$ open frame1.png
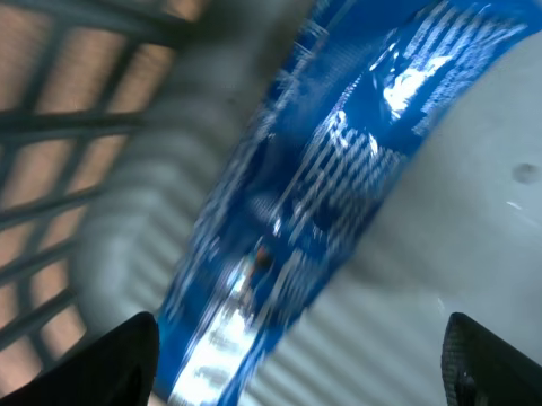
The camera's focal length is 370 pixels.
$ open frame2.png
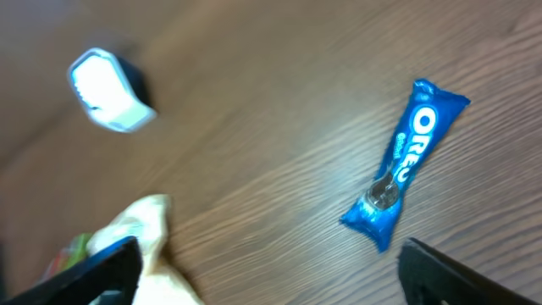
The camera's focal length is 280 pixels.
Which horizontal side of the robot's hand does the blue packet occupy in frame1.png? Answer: right
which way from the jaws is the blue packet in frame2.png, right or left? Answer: right
